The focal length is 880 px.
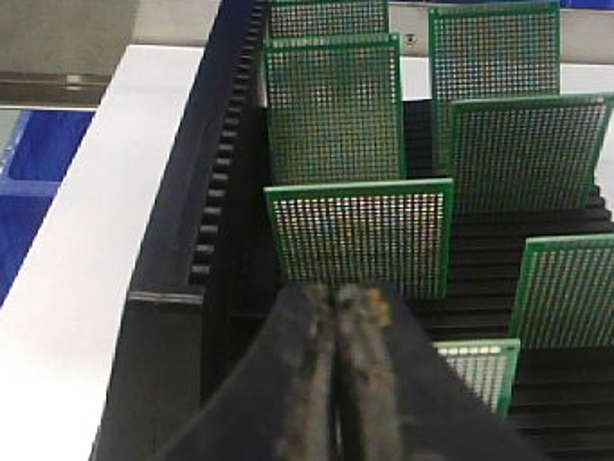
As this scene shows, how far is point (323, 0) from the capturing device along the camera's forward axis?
1.390ft

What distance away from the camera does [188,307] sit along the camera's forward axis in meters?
0.23

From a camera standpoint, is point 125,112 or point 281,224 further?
point 125,112

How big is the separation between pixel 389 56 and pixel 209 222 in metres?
0.15

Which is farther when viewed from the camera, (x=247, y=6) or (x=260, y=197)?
(x=247, y=6)

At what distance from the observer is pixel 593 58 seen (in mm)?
584

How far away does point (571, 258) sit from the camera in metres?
0.26

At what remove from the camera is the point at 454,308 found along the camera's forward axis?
33.3 centimetres

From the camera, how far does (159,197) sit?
273 mm

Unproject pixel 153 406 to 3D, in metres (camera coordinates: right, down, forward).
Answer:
(-0.042, 0.048, 0.251)

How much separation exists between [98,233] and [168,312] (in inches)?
7.31

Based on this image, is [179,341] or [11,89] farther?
[11,89]

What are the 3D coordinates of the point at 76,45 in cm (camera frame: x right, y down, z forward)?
(-15.3, -12.3, 58.4)

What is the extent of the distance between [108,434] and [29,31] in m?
0.39

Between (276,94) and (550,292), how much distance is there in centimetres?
15.9

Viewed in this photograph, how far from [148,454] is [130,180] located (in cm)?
20.9

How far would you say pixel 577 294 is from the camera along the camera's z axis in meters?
0.28

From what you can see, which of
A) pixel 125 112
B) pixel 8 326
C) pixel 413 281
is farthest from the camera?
pixel 125 112

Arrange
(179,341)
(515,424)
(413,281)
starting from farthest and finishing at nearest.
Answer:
(413,281) > (515,424) > (179,341)

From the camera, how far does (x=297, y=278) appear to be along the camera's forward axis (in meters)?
0.32

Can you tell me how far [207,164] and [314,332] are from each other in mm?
184

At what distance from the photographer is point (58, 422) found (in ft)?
1.05

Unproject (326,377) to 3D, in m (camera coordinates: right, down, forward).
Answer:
(0.002, 0.017, 0.108)
